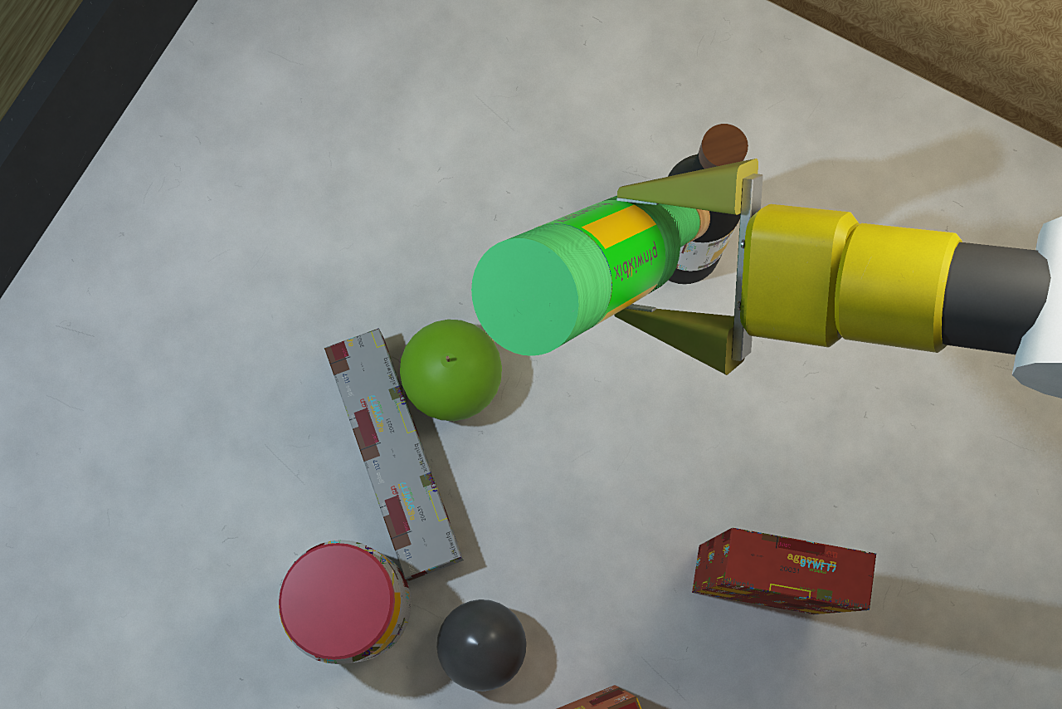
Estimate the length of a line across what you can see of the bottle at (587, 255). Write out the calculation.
True size ~ 5.8 cm
Edge pixels: (565, 216), (620, 311)
Size in pixels = sqrt((620 - 565)**2 + (311 - 216)**2) = 110 px
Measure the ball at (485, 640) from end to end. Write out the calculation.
True size ~ 6.5 cm
Edge pixels: (449, 677), (513, 613)
Size in pixels = sqrt((513 - 449)**2 + (677 - 613)**2) = 91 px
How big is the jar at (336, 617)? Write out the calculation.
True size ~ 8.3 cm
Edge pixels: (316, 659), (371, 549)
Size in pixels = sqrt((371 - 316)**2 + (659 - 549)**2) = 123 px
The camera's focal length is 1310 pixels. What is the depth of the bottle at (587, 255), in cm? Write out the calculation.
Distance from the camera = focal length * true size / size in pixels = 1310 * 5.8 / 110 = 69.1 cm
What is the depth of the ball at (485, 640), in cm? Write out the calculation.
Distance from the camera = focal length * true size / size in pixels = 1310 * 6.5 / 91 = 93.6 cm
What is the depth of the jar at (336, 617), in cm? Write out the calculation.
Distance from the camera = focal length * true size / size in pixels = 1310 * 8.3 / 123 = 88.4 cm
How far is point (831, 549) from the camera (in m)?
0.85
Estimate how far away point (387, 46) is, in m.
1.11
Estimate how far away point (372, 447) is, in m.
1.00
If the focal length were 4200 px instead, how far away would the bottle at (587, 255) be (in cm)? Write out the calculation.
Distance from the camera = focal length * true size / size in pixels = 4200 * 5.8 / 110 = 221.5 cm
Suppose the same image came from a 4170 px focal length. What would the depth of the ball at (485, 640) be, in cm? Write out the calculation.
Distance from the camera = focal length * true size / size in pixels = 4170 * 6.5 / 91 = 297.9 cm
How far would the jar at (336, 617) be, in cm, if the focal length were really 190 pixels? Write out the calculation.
Distance from the camera = focal length * true size / size in pixels = 190 * 8.3 / 123 = 12.8 cm
